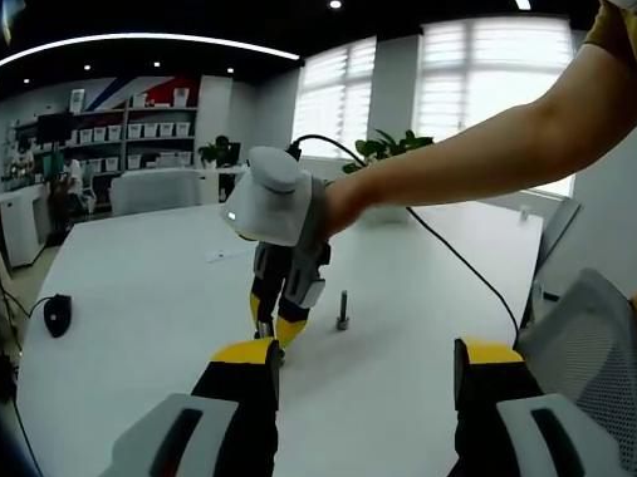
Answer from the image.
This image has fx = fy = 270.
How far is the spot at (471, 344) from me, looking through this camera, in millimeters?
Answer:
92 mm
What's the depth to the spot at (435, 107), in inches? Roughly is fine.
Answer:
87 in
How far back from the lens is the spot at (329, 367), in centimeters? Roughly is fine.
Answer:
30 cm
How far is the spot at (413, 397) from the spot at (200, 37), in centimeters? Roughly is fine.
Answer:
436 cm
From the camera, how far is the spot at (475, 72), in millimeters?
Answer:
1791 mm
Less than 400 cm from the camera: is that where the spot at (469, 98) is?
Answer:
yes
